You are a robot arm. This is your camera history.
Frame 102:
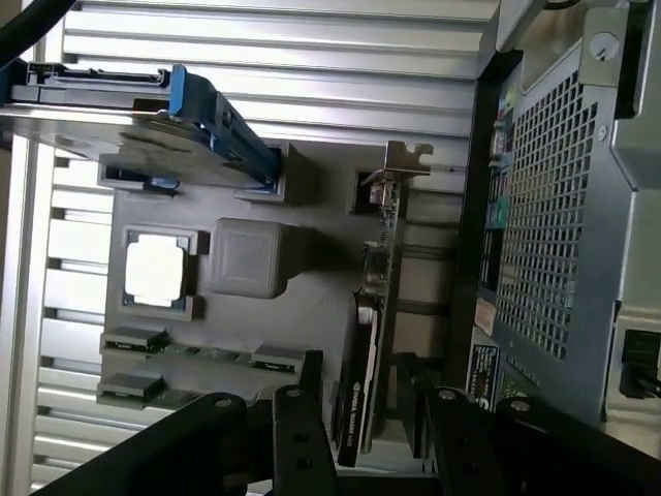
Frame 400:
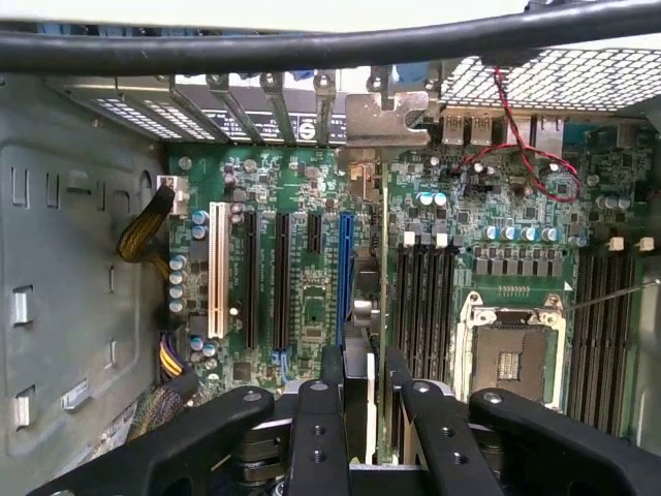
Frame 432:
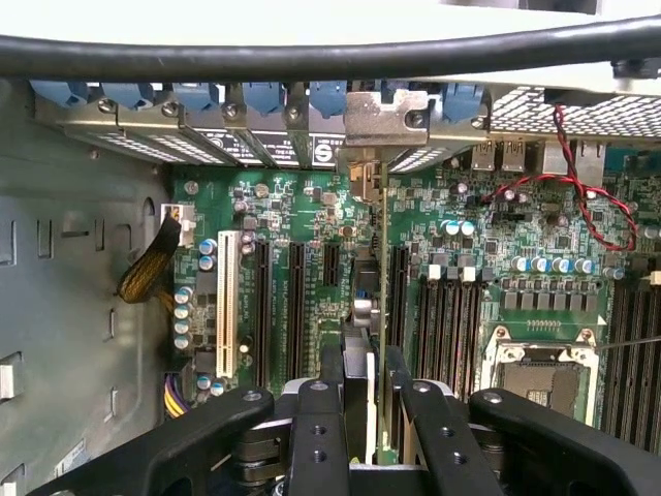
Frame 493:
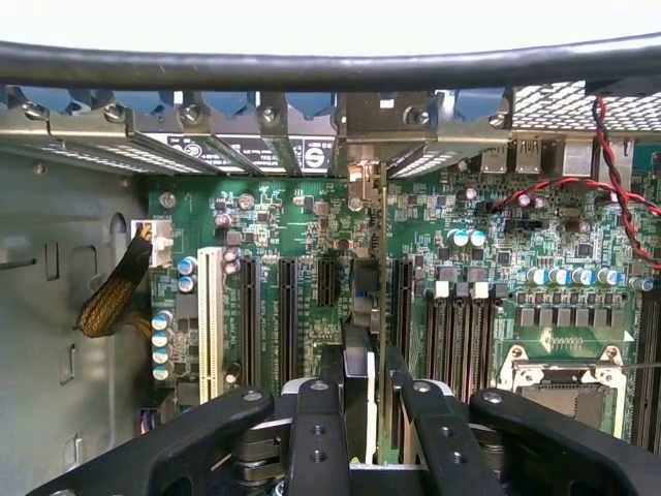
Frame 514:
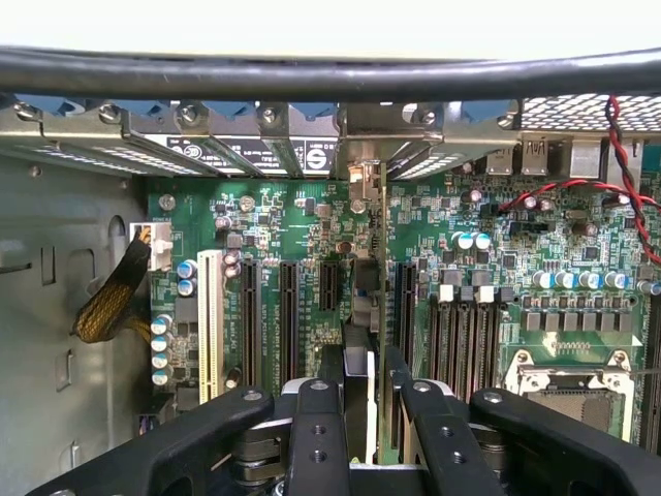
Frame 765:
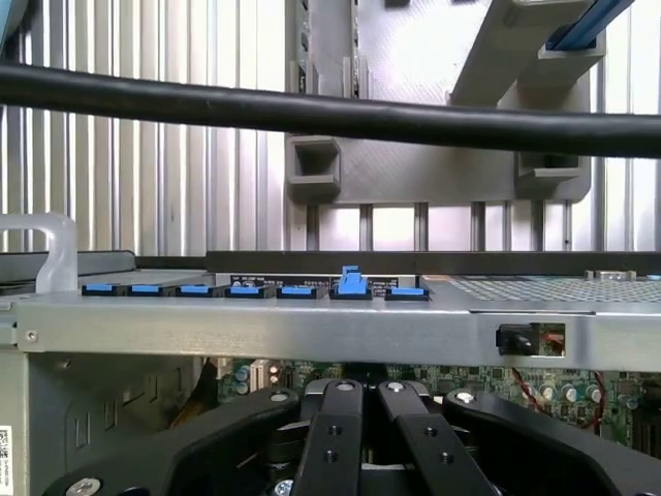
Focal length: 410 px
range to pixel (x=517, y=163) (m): 0.269
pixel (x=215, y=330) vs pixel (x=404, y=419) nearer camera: pixel (x=404, y=419)
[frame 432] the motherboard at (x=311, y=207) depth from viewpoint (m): 0.246
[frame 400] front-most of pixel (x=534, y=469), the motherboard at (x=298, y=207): pixel (x=534, y=469)
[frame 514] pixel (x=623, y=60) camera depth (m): 0.063
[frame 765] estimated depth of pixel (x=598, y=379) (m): 0.255
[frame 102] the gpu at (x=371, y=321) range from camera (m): 0.214
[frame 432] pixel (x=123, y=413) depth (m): 0.207
